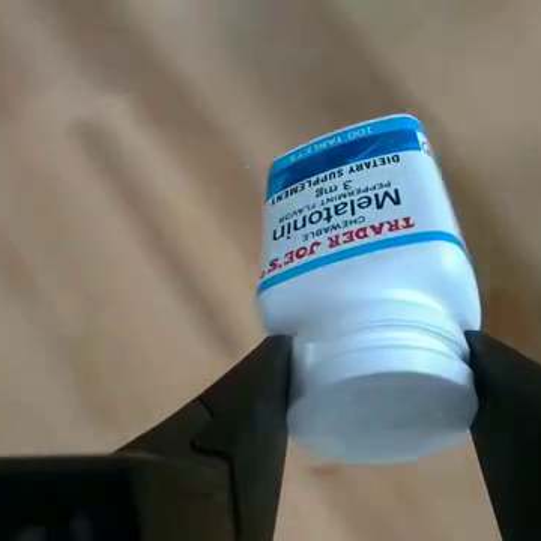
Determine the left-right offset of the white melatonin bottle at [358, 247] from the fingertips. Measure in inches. left: 0.2
